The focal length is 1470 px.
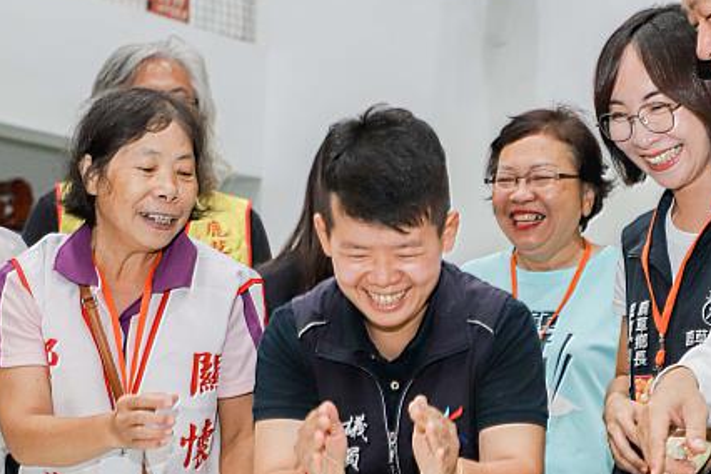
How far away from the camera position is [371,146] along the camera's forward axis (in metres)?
2.09

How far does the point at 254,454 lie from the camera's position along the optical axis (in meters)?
2.18

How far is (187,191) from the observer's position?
2.49 meters

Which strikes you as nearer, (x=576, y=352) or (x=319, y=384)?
(x=319, y=384)

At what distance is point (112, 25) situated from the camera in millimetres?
6594

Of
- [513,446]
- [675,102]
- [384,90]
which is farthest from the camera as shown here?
[384,90]

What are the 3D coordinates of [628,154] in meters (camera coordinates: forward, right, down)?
(2.38, 0.45, -0.14)

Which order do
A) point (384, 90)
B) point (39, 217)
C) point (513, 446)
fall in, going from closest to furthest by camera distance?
point (513, 446)
point (39, 217)
point (384, 90)

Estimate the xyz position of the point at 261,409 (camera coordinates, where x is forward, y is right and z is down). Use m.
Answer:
(2.07, -0.13, 0.24)

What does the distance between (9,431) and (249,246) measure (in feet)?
2.90

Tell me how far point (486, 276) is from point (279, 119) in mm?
4130

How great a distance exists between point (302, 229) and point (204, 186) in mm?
245

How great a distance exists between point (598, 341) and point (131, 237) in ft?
2.80

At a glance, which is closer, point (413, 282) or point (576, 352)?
point (413, 282)

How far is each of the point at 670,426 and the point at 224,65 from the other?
208 inches

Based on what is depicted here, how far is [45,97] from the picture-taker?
6.33 metres

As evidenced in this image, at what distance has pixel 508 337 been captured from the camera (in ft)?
6.68

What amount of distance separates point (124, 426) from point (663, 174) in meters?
0.93

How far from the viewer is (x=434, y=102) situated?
20.8ft

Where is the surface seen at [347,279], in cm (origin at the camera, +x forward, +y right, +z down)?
(204, -1, 6)

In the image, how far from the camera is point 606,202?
17.4 feet

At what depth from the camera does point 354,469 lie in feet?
6.55

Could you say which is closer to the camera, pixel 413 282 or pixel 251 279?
pixel 413 282
